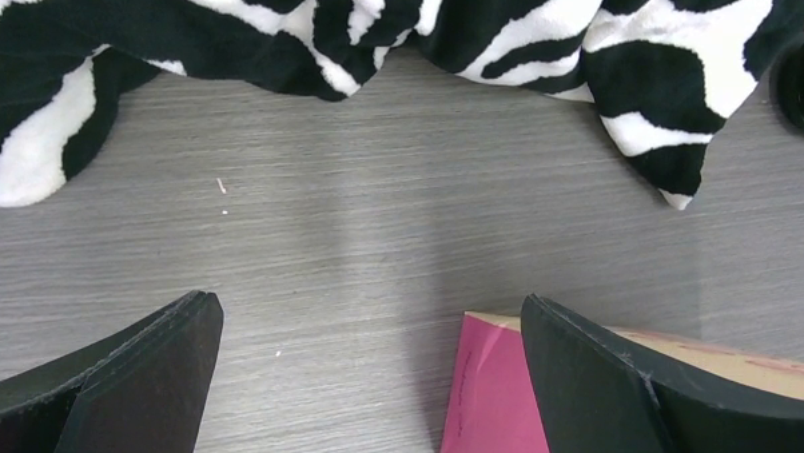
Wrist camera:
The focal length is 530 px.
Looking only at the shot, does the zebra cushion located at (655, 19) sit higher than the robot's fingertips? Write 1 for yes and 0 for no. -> 1
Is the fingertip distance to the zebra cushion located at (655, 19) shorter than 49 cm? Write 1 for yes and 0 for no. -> 1
